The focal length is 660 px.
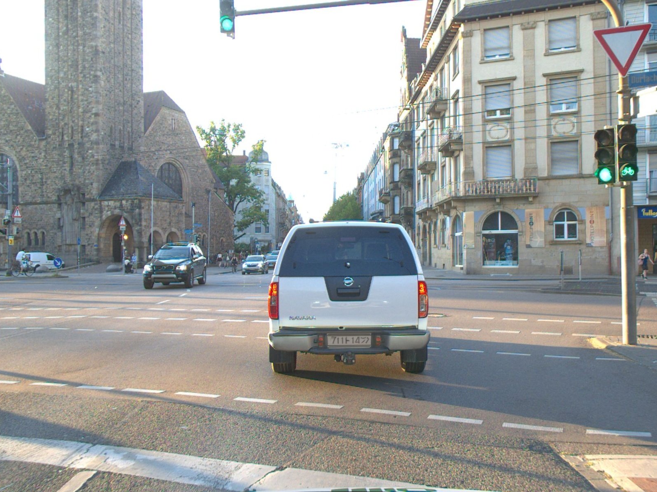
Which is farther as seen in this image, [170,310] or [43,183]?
[43,183]

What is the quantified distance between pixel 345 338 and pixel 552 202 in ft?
116

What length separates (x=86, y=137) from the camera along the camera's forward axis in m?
68.2

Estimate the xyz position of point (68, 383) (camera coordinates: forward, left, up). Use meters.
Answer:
(7.61, 2.94, -1.48)

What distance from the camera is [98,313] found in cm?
1652

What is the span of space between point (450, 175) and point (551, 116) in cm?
894

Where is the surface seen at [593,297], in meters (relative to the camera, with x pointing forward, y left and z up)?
(17.73, -7.17, -1.32)

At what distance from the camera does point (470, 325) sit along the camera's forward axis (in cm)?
1239

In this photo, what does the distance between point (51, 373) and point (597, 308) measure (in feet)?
38.6

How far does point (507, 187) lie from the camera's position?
40.2m

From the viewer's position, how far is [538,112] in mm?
39809

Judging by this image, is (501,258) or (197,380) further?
(501,258)

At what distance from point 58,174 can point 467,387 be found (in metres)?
70.0

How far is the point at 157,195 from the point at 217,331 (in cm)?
5832

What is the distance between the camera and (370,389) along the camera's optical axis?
22.7 ft

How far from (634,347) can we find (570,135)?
106 feet

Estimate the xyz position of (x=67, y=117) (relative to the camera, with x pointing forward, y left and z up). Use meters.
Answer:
(69.21, 26.87, 12.67)

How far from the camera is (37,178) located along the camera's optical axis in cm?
7091

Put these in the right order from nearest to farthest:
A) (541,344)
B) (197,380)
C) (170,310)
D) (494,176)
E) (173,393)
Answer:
(173,393)
(197,380)
(541,344)
(170,310)
(494,176)

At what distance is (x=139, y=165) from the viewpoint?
229 ft

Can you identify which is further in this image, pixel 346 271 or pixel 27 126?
pixel 27 126

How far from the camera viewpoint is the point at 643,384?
7023 millimetres

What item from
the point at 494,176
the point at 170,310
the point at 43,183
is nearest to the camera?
the point at 170,310
